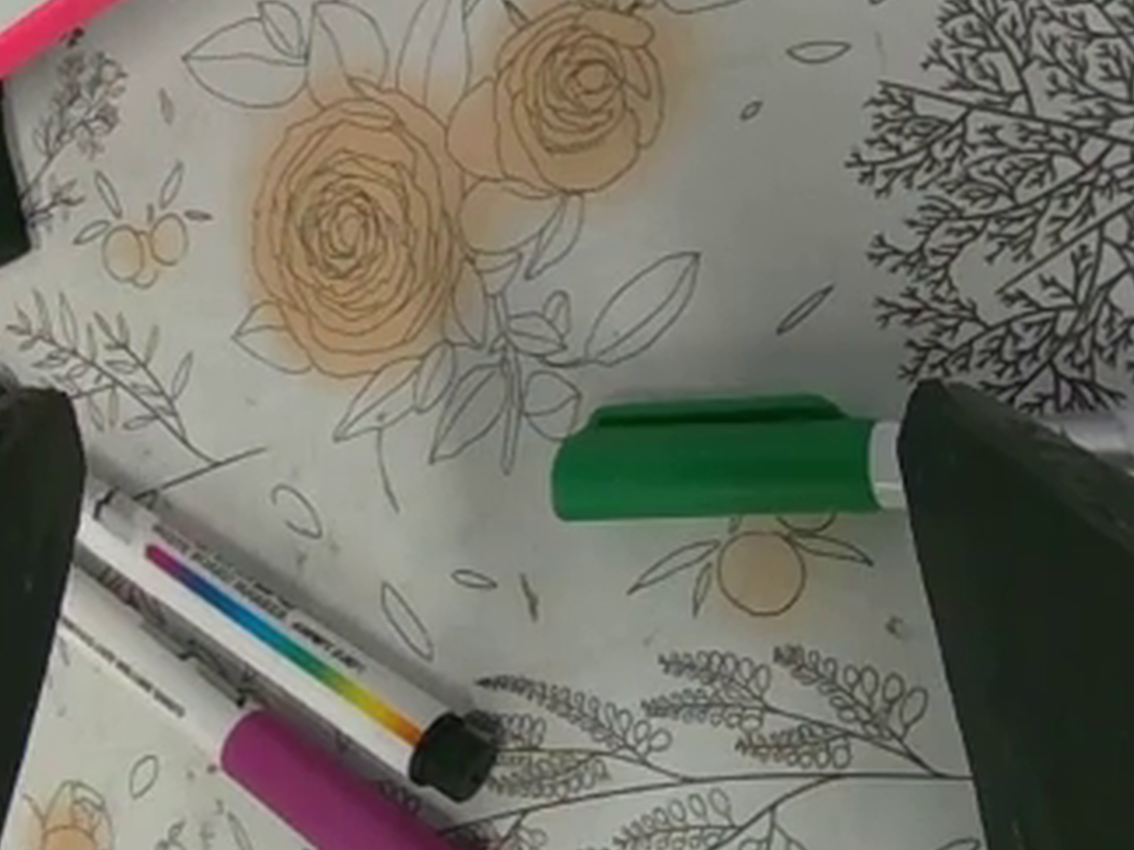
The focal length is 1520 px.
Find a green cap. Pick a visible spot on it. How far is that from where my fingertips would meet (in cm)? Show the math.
Where the fingertips would meet: pixel (489, 417), depth ≈ 14.9 cm
Green cap: pixel (757, 456), depth ≈ 17.9 cm
Forward = object depth - fingertip depth = 17.9 - 14.9 = 3.0 cm
Right of the fingertips ≈ 3.2 cm
Down from the fingertips ≈ 0.8 cm
Total distance = √(forward² + right² + down²) = √(3.0² + 3.2² + 0.8²) = 4.5 cm
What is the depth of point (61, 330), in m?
0.257
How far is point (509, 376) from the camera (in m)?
0.209
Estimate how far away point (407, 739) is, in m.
0.203
